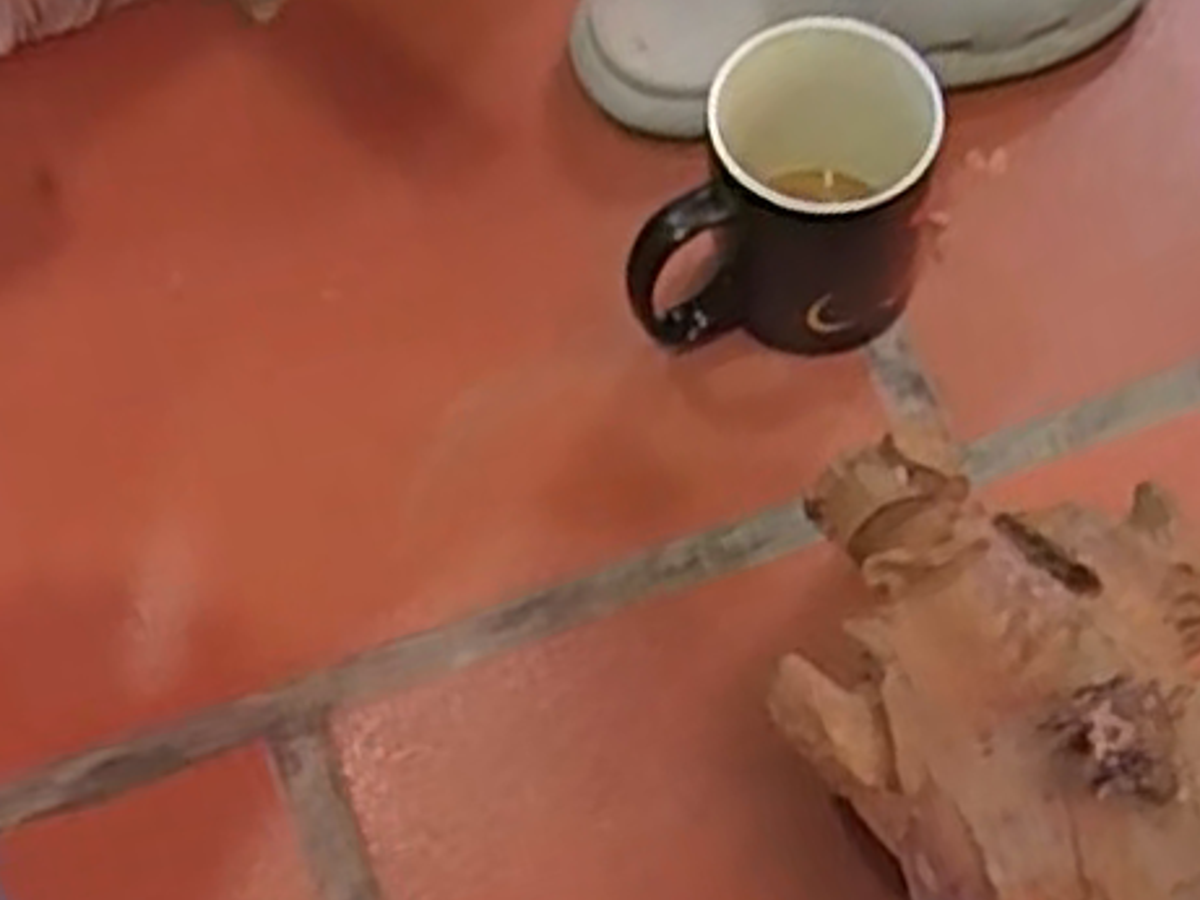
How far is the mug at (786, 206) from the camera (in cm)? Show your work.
Opposite edges: (797, 18), (797, 356)
True span: about 12.4 cm
Apparent span = 356 - 18 = 338 px
Focal length: about 1680 px
Distance from the camera = focal length * true span / apparent span = 1680 * 12.4 / 338 = 61.6 cm
